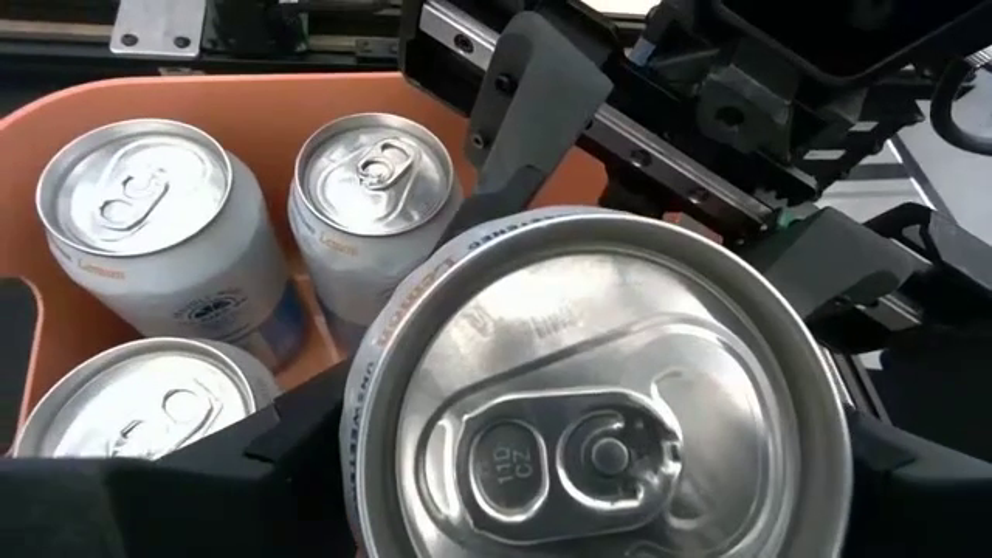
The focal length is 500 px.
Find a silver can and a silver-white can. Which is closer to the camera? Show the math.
Silver can: at (152, 214), depth: about 15.4 cm
Silver-white can: at (377, 191), depth: about 17.4 cm
Compare the depths: 15.4 < 17.4
Closer: silver can
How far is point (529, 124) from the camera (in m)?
0.116
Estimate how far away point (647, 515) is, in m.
0.063
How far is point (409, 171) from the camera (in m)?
0.181
